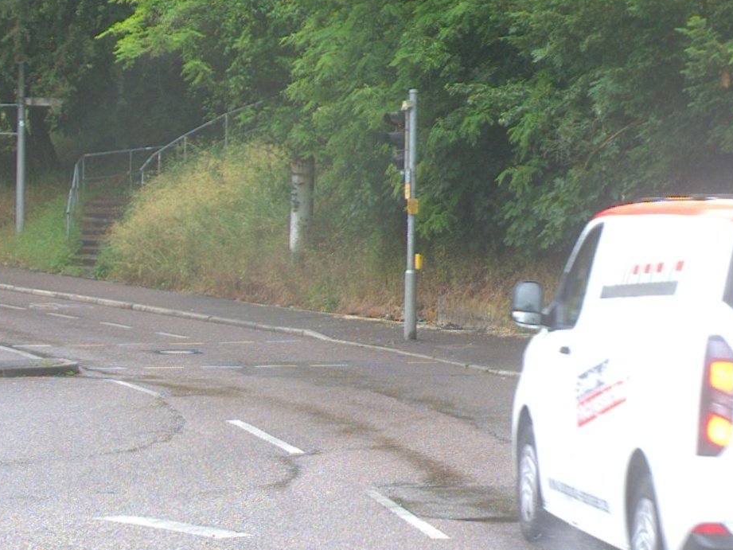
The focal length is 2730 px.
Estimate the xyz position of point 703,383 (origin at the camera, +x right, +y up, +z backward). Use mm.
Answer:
(1450, -463, -11677)

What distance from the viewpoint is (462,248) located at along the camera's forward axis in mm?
40557

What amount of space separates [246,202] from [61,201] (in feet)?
30.2

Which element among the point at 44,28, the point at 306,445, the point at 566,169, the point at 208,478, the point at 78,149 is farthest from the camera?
the point at 78,149

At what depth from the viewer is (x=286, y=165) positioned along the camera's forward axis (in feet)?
159

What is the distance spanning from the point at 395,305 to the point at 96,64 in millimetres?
15538

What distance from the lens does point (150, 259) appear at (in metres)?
48.6

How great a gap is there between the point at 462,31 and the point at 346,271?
7.52 m

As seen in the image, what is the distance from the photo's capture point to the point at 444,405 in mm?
26649

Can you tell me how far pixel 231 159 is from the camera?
5136 centimetres

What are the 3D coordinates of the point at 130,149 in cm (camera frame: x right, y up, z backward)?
(-509, 269, -5919)

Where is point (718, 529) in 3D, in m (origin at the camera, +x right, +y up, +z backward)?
(1.43, -1.03, -11.05)

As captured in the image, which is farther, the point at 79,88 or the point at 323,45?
the point at 79,88

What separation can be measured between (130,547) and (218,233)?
3160cm

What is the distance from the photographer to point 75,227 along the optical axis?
52.4 meters

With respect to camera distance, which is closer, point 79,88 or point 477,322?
point 477,322

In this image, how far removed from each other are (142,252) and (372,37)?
12968mm

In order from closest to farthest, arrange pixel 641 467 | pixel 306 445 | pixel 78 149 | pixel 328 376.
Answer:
pixel 641 467 → pixel 306 445 → pixel 328 376 → pixel 78 149

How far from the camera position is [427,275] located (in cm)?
4100

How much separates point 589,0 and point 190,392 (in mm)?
6238

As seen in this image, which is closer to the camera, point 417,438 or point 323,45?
point 417,438

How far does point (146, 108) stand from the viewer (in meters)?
57.1

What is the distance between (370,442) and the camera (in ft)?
73.9
